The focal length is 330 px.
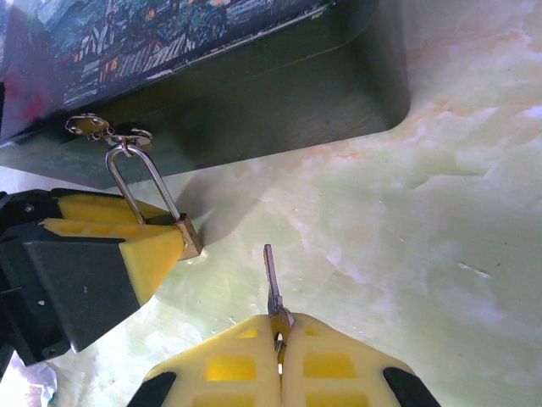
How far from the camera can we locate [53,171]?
196mm

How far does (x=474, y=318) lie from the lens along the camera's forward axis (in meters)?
0.123

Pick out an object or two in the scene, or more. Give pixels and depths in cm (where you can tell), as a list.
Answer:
- padlock [190, 236]: 18.5 cm
- tiny dark key [270, 275]

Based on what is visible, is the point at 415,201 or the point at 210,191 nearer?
the point at 415,201

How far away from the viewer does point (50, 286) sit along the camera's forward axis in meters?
0.137

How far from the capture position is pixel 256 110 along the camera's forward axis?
13.0 centimetres

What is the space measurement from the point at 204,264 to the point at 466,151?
5.69 inches

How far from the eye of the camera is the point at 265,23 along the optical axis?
0.286 feet

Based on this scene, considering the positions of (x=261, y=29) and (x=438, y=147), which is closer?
(x=261, y=29)

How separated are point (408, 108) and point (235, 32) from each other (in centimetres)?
9.0

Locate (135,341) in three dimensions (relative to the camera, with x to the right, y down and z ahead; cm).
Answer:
(-8.8, 8.8, 20.9)

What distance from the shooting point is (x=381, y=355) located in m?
0.068

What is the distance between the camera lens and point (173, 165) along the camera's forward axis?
19.7 centimetres

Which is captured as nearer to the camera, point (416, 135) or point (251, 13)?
point (251, 13)

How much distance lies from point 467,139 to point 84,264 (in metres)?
0.171

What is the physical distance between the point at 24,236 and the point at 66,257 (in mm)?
19

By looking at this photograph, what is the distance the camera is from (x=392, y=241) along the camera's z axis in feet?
0.469

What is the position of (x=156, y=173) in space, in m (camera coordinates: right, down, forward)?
(-0.059, -0.015, 0.166)
